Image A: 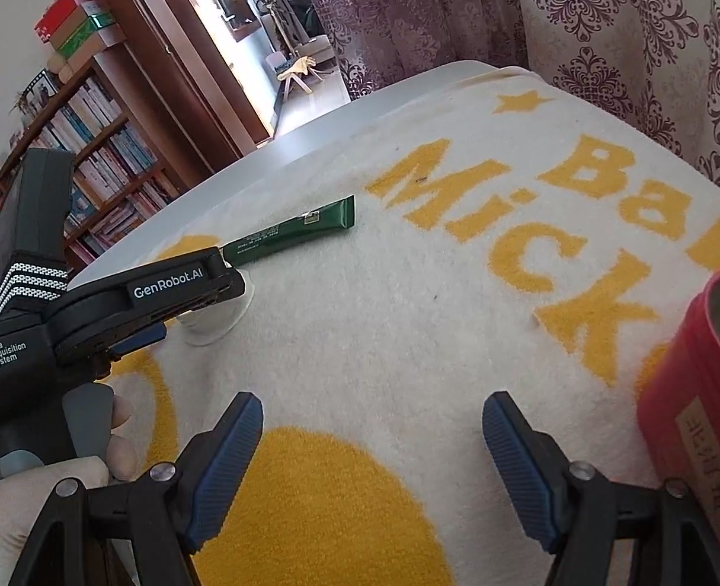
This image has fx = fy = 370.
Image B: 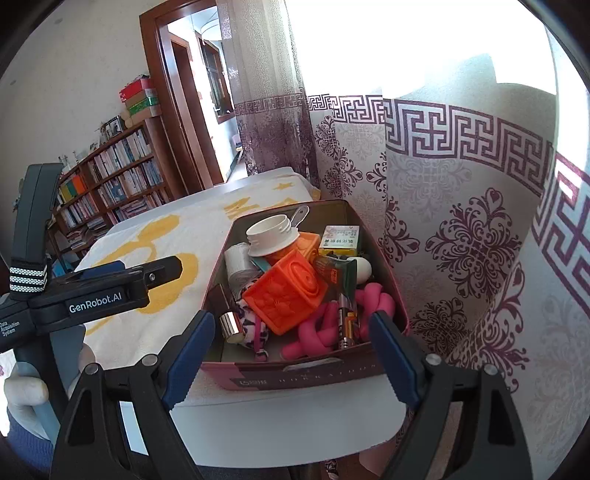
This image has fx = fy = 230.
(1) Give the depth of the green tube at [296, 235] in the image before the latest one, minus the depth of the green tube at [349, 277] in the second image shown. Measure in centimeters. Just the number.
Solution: 4.1
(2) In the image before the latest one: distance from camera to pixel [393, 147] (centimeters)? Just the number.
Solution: 28.1
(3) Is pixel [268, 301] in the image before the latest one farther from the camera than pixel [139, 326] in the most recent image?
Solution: No.
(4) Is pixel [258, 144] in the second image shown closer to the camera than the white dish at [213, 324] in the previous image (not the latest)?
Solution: No.
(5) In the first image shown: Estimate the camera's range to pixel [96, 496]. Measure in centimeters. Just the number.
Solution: 6.1
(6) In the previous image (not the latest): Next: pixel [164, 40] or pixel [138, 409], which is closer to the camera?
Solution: pixel [138, 409]
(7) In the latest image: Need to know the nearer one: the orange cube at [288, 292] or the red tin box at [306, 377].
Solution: red tin box
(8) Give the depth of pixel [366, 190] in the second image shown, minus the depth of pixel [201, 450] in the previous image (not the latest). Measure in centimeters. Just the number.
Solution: 30.4
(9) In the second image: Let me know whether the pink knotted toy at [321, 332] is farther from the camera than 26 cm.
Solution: No.
